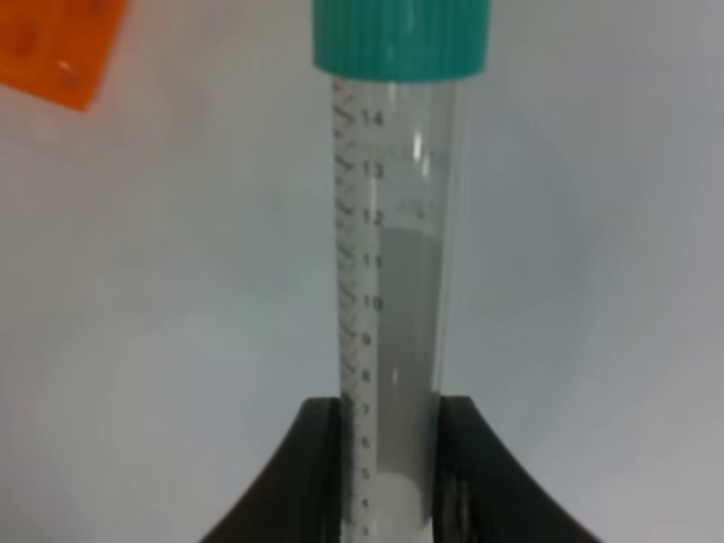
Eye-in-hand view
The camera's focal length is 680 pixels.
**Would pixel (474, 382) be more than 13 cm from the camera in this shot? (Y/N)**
Y.

